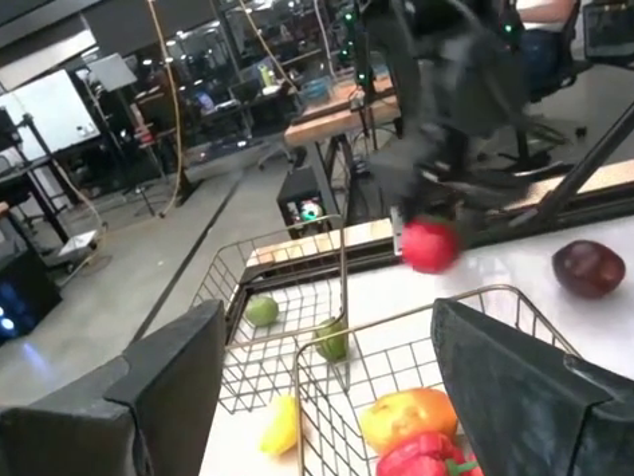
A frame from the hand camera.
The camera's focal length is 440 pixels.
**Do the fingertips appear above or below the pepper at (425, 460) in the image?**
Above.

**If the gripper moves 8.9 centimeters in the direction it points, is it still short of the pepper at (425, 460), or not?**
Yes.

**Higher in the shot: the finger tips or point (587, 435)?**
The finger tips.

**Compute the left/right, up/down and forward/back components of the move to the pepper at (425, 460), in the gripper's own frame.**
9.9 centimeters to the right, then 22.4 centimeters down, then 17.0 centimeters forward.

